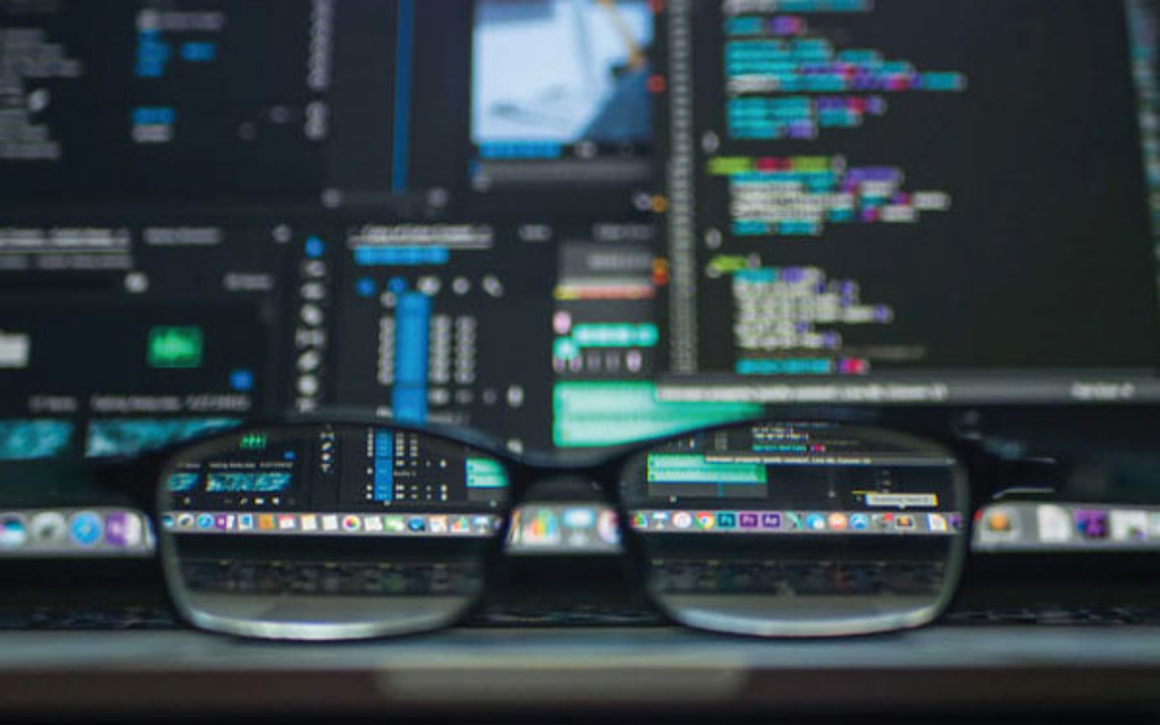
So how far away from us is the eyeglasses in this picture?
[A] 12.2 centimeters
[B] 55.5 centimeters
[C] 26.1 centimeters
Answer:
[A]
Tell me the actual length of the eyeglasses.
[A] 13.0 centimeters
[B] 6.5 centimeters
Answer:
[A]
